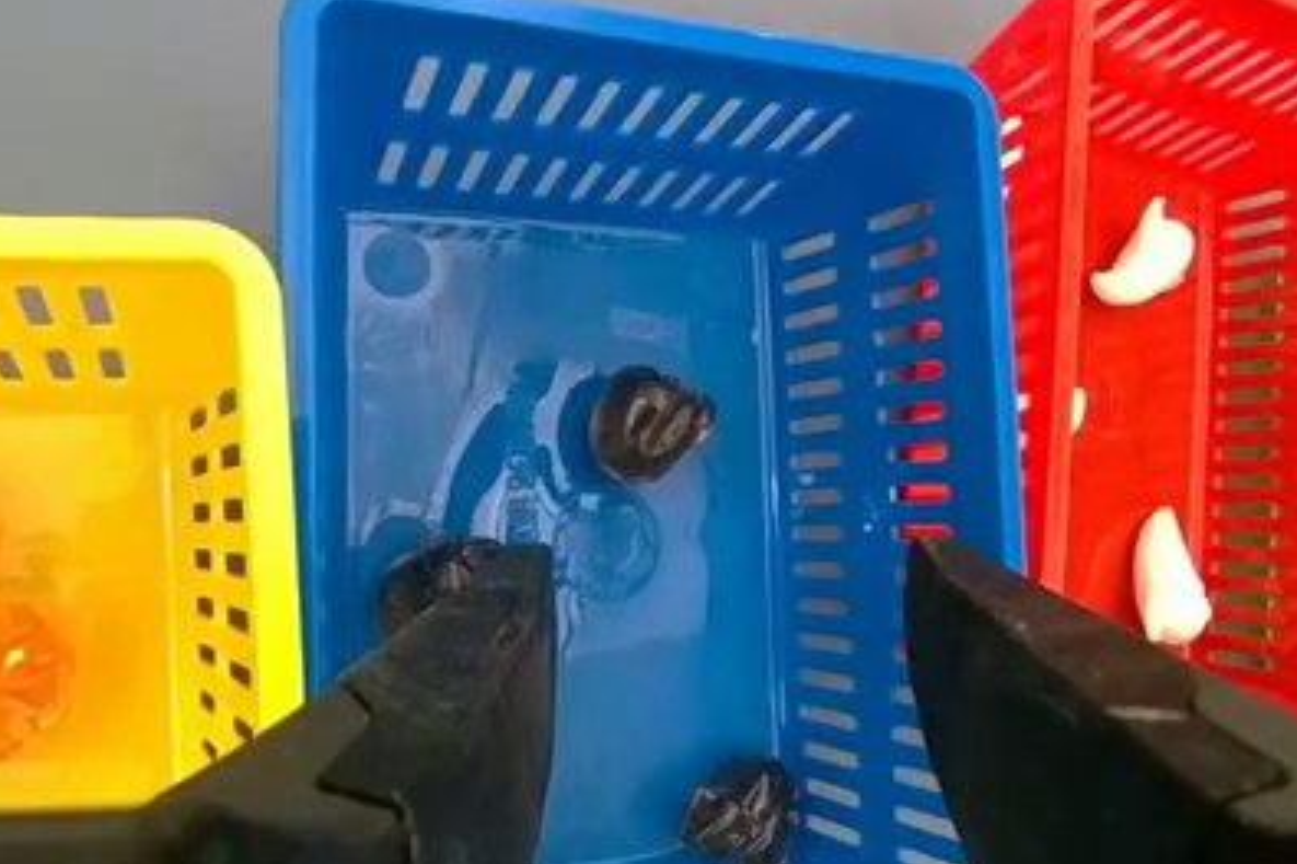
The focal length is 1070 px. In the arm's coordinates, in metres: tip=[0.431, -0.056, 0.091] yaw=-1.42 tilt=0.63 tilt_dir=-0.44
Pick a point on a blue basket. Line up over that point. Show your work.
Blue basket: pixel (661, 461)
Going straight down, the gripper lands at: (494, 604)
Error right in the picture ≈ 0.029 m
Error up in the picture ≈ 0.026 m
Picture right, in the arm's axes = (cos(yaw), sin(yaw)) = (cos(-1.42), sin(-1.42)) = (0.150, -0.989)
Picture up, in the arm's axes = (-sin(yaw), cos(yaw)) = (0.989, 0.150)
Move = error right · picture right + error up · picture up = 0.029 · (0.150, -0.989) + 0.026 · (0.989, 0.150) = (0.030, -0.025) m
Target = tip + move = (0.431, -0.056) + (0.030, -0.025) = (0.461, -0.081) m
Length of the move = √(0.030² + (-0.025)²) = 0.039 m
Already lined up (within 0.02 m)? 0.039 ≥ 0.02, so no
